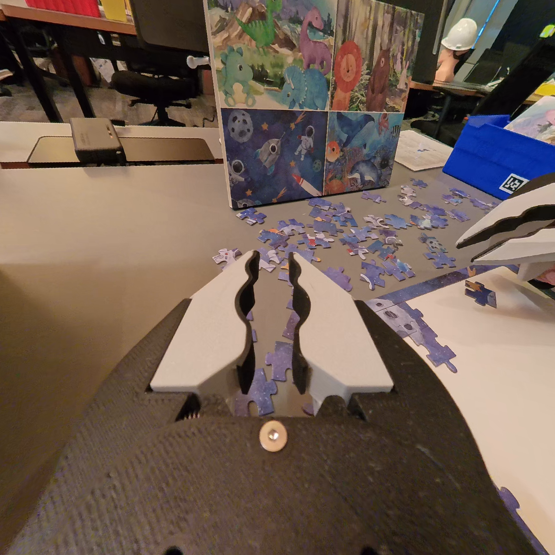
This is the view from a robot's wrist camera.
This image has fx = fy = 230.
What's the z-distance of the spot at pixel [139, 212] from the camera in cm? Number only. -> 28.2
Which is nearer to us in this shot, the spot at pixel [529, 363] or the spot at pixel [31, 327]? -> spot at pixel [31, 327]
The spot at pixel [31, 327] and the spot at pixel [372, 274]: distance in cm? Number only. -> 30.8
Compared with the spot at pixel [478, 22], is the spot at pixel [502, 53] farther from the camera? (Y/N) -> N
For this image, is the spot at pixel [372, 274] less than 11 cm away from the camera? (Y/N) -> N
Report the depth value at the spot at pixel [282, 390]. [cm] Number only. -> 16.9
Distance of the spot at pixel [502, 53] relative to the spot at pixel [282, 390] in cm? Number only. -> 426.2
